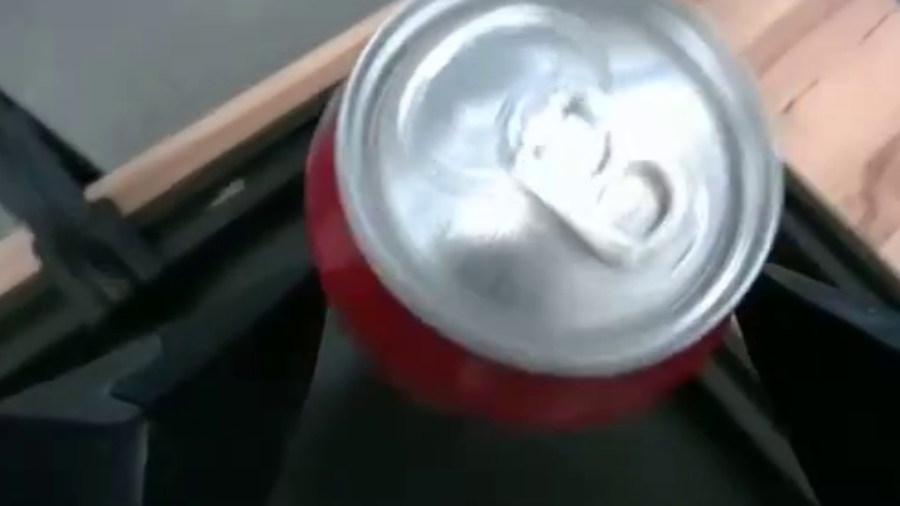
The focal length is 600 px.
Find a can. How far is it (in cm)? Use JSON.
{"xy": [545, 162], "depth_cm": 7.0}
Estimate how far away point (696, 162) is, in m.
0.07
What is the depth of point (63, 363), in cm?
15.8
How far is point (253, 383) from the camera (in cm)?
8.0
